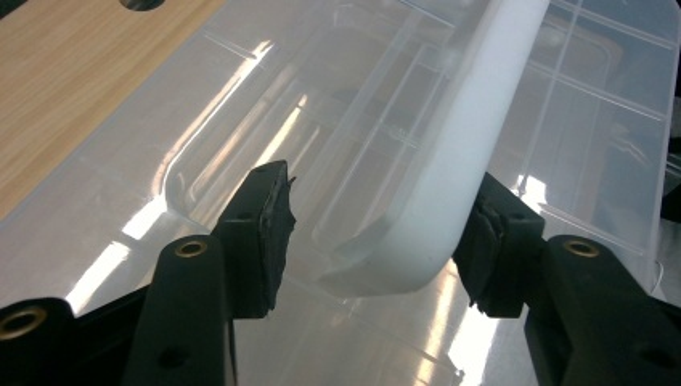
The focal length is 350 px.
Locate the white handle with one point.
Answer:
(448, 185)

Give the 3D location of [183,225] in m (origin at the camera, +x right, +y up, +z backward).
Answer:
(-0.125, -0.027, -0.280)

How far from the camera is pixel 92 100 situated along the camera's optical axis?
31.8 centimetres

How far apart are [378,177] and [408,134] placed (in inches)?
2.31

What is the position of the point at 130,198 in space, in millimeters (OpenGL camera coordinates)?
(-171, -5, -284)

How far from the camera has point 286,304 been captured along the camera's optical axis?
0.26m

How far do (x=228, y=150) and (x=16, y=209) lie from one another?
0.17 meters

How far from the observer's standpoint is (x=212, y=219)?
0.933 feet

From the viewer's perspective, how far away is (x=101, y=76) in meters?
0.33

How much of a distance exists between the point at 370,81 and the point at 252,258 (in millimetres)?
314

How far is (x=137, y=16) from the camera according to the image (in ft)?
1.19

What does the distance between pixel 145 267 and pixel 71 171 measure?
11.0 centimetres

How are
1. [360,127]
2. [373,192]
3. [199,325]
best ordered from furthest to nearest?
[360,127], [373,192], [199,325]

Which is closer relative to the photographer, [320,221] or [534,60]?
[320,221]

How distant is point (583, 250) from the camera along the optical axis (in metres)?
0.07

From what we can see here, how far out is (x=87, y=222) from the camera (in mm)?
274

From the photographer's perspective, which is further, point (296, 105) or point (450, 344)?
point (296, 105)

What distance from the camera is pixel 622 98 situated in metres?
0.39
